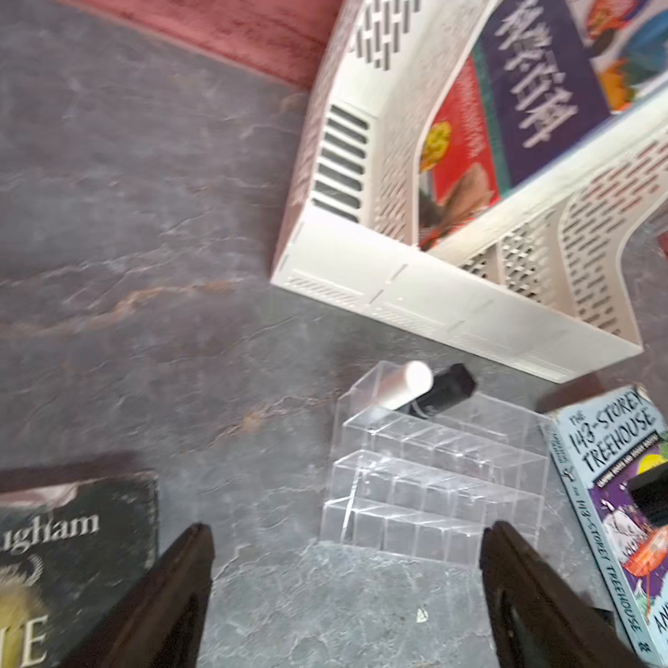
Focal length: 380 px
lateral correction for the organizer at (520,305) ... Right.
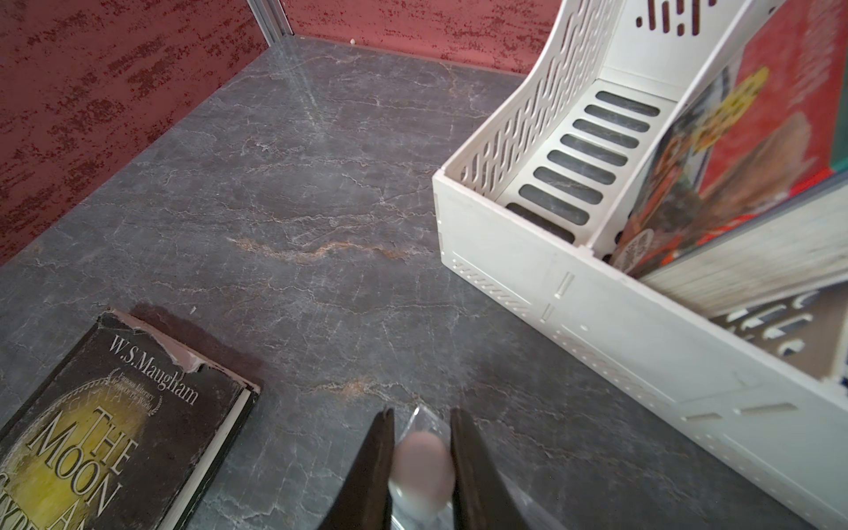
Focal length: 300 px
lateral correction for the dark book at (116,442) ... Left.
